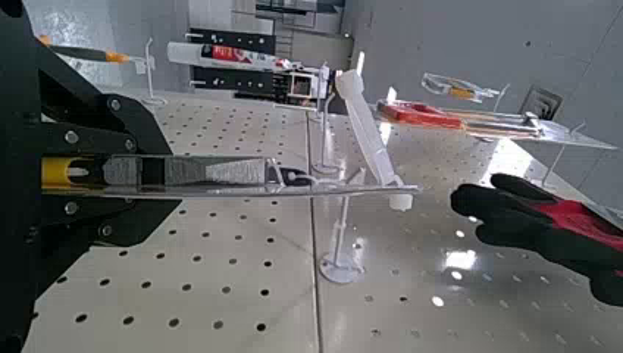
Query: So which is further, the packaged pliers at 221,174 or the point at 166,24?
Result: point at 166,24
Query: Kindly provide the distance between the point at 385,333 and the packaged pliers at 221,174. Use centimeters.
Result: 18.3
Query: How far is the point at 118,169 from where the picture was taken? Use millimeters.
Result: 100
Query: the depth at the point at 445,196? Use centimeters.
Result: 39.6
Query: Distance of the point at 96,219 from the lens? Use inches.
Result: 3.9
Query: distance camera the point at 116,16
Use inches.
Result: 97.7
